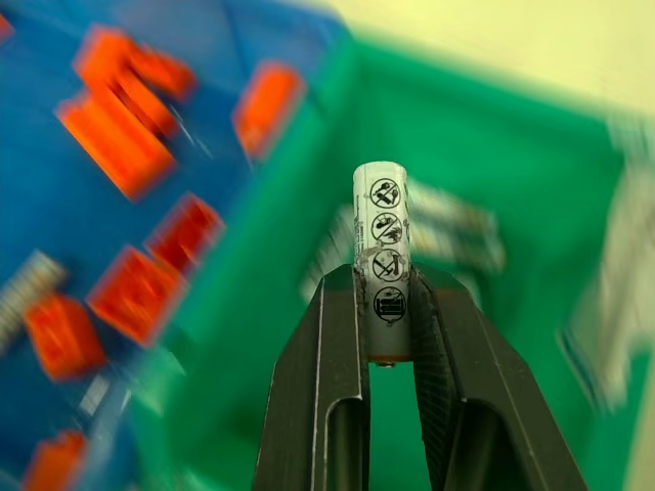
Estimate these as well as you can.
Tell me if the battery at (381, 257) is beyond 230 millimetres from the camera.
Answer:
no
please estimate depth for the surface at (18, 335)
In millimetres, please. Roughly is fine.
Answer:
182
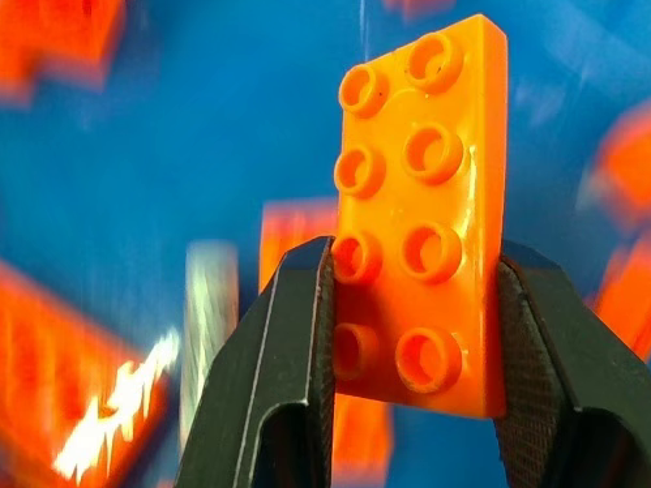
Tell me if the flat orange brick at (423, 205) is beyond 200 millimetres from the camera.
Answer:
no
please estimate depth for the surface at (235, 302)
In millimetres, please. Roughly is fine.
Answer:
138
